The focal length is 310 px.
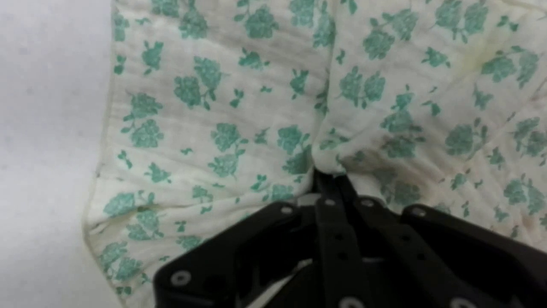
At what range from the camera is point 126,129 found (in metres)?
0.15

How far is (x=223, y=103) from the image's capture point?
154 millimetres

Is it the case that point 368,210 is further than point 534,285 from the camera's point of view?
Yes

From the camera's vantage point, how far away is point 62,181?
0.16 meters

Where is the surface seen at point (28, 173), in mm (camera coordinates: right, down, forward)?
(-119, 9, 152)

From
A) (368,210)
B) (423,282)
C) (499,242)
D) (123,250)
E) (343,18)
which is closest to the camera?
(423,282)

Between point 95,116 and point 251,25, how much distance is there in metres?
0.09

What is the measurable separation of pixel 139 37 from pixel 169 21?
15 mm

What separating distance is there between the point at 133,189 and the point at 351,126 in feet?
0.38

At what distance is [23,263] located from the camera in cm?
16.9

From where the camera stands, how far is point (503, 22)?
0.15 m

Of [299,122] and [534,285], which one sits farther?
[299,122]

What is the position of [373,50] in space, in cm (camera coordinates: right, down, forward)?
(4.7, -5.0, 14.9)

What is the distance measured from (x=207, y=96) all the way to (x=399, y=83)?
0.09 m

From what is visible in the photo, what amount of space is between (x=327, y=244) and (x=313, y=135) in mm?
76

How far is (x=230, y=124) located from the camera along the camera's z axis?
158mm

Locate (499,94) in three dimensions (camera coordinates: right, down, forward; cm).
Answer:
(10.9, -3.0, 15.2)

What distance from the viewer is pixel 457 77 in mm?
152

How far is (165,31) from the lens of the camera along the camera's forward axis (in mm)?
141

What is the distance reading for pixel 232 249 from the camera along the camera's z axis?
97mm

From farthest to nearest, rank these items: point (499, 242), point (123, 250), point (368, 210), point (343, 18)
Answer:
point (123, 250) > point (343, 18) > point (368, 210) > point (499, 242)

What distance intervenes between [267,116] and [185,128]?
4.1cm

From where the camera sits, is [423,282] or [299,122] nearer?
[423,282]
